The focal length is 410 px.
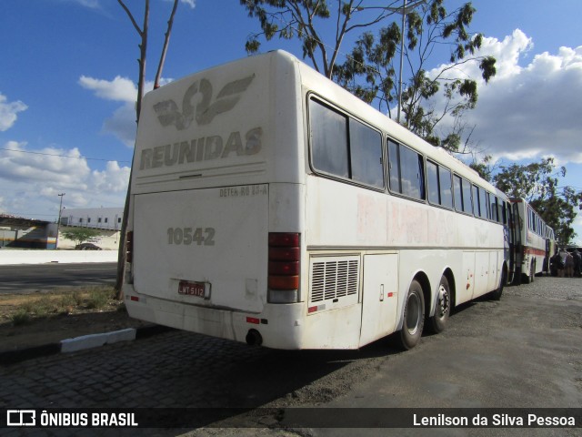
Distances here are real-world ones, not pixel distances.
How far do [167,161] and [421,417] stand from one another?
3.86m

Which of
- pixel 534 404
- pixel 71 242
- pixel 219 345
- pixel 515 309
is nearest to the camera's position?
pixel 534 404

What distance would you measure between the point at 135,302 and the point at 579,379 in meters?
5.55

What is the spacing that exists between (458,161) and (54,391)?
819 cm

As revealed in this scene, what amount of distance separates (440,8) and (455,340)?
58.4 feet

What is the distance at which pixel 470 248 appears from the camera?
882 centimetres

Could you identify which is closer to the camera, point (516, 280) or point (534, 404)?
point (534, 404)

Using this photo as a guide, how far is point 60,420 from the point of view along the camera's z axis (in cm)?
365

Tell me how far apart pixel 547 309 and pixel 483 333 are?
440cm

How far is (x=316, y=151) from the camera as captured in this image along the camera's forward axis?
411cm

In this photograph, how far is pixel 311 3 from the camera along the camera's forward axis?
17078 mm

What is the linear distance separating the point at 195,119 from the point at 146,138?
1003 mm

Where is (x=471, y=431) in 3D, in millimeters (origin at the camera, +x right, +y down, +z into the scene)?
(1598, 1880, 3639)

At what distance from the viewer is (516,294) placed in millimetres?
13836

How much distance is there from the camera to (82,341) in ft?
18.7

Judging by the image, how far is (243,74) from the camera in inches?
169

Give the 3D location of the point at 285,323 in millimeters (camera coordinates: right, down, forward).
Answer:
(-45, 942, 3688)

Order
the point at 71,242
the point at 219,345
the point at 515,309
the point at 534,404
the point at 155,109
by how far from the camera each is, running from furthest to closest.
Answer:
the point at 71,242 > the point at 515,309 > the point at 219,345 > the point at 155,109 > the point at 534,404

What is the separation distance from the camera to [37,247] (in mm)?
61750

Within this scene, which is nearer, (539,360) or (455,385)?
(455,385)

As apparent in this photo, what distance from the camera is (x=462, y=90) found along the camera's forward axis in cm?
2155

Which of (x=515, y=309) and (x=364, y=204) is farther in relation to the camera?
(x=515, y=309)

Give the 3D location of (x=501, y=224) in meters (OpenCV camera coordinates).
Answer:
(6.17, 0.17, 12.05)
